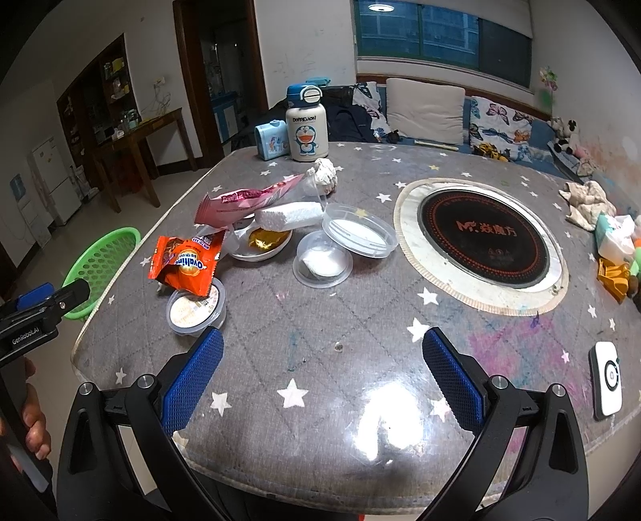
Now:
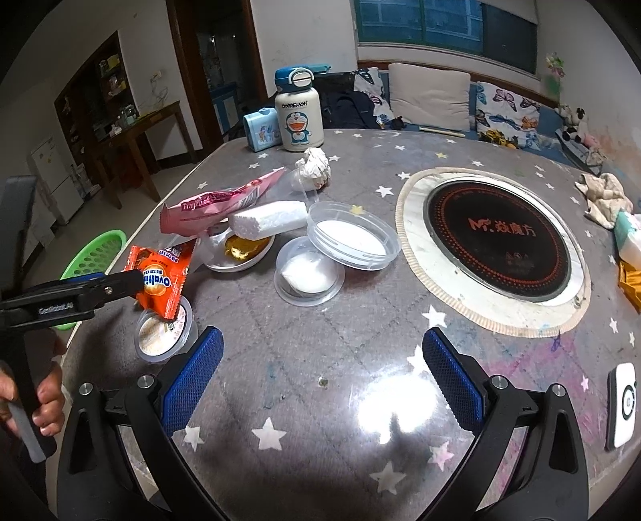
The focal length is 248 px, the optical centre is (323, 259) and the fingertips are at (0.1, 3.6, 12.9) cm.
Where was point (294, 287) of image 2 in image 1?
[312, 271]
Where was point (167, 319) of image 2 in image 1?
[200, 296]
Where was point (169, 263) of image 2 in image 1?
[202, 249]
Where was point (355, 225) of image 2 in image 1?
[360, 224]
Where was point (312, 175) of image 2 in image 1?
[322, 182]
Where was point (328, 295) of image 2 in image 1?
[339, 279]
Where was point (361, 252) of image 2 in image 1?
[369, 241]
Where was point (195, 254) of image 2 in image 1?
[224, 243]
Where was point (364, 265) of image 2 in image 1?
[370, 253]
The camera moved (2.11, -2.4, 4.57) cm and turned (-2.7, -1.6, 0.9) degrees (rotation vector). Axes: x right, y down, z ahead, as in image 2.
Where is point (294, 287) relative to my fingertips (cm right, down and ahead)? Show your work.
In image 1: (312, 271)
Lens distortion: small
With the camera's turn undone = (312, 271) rotated by (2.7, 1.6, -0.9) degrees = (319, 259)
Disparity in y = 259 - 287 = -28 px
Pixels from centre = 259 - 259 = 0 px
Depth = (focal length * move down - pixels from centre * move ahead) / disparity = (248 * (-2.4) - 0 * 4.57) / (-28) = (-595.2 - 0) / (-28) = -595.2 / (-28) = 21.3 cm
Right of the camera = (x - centre x) * depth / focal length = (294 - 323) * 21.3 / 248 = -2.5 cm
Down from the camera = (y - centre y) * depth / focal length = (287 - 259) * 21.3 / 248 = 2.4 cm
Offset = (right, down, depth) - fingertips = (-2.5, 2.4, 21.3) - (0.1, 3.6, 12.9) = (-2.6, -1.2, 8.4) cm
Between the fingers? no
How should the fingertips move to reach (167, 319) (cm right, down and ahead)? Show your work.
In image 1: (200, 296)
Lens distortion: too large to triangulate
Depth by eye: about 18.3 cm
Right of the camera: about -13.8 cm
Down from the camera: about 5.3 cm
Offset = (right, down, depth) - fingertips = (-13.8, 5.3, 18.3) - (0.1, 3.6, 12.9) = (-13.9, 1.7, 5.4) cm
Between the fingers? no
